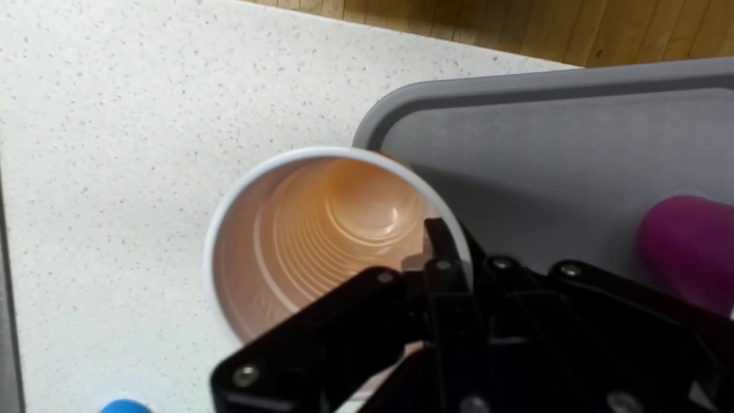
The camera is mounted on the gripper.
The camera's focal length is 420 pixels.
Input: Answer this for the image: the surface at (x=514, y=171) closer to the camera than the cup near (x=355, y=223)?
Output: no
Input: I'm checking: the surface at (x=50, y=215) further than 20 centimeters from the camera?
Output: yes
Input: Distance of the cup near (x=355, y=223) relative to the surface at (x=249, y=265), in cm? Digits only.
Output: 8.3
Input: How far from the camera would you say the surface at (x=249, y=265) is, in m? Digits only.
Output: 0.183
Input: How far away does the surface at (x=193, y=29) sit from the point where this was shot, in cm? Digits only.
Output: 30.2
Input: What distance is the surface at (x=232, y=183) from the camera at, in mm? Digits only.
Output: 338
